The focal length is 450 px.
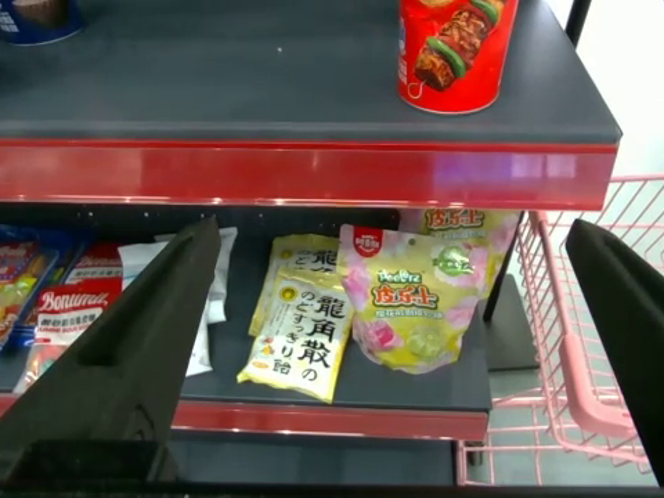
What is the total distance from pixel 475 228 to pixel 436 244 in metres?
0.13

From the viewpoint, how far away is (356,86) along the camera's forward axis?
0.993ft

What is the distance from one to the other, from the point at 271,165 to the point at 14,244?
0.70 meters

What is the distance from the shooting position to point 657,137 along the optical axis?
1.73m

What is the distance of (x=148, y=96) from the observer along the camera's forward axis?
0.31 metres

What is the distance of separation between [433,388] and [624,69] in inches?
84.14

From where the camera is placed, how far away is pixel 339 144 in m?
0.27

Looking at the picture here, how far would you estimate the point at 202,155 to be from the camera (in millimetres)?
275

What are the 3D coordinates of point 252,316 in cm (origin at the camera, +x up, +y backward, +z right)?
(-10.3, -69.5, -11.9)

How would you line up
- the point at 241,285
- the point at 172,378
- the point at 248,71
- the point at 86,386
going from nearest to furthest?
the point at 86,386
the point at 172,378
the point at 248,71
the point at 241,285

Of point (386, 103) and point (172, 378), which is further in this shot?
point (386, 103)

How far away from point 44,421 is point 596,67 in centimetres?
253.0

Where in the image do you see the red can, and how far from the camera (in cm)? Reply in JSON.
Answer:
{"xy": [455, 47], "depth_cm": 24.2}

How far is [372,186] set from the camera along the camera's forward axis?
27.3 centimetres

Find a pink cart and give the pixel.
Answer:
(588, 393)

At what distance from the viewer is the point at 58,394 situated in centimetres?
7.4

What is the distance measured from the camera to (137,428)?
0.264ft

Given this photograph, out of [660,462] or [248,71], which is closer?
[660,462]

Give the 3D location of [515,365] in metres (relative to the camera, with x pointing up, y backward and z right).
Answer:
(-0.304, -1.141, 0.477)
